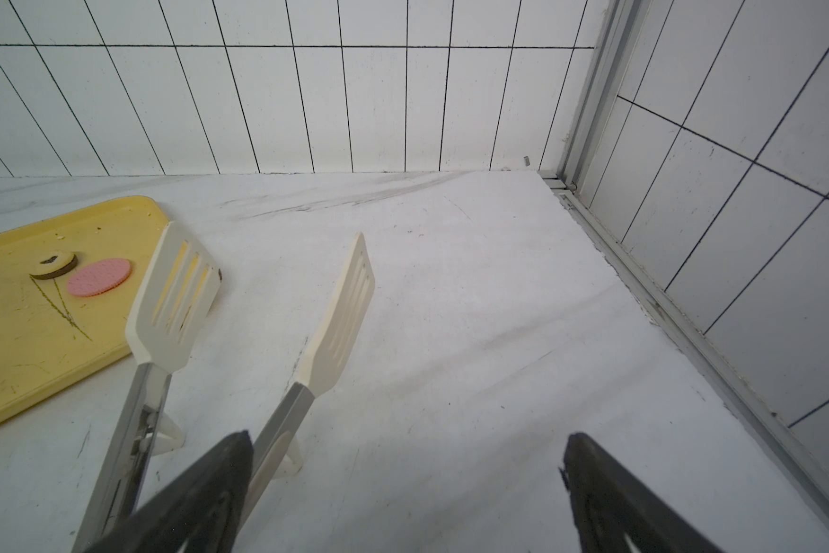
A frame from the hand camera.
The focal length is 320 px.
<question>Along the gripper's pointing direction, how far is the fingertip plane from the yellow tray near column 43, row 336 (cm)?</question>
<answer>11.9</answer>
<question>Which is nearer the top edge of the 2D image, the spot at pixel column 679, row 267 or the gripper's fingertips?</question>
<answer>the spot at pixel column 679, row 267</answer>
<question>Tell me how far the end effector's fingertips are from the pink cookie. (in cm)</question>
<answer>32.0</answer>
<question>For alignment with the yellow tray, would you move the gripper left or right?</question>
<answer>left</answer>
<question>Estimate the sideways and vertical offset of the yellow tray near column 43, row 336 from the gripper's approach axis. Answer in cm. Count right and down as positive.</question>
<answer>-26.4, 5.5</answer>
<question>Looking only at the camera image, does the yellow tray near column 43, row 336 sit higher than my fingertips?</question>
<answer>yes</answer>
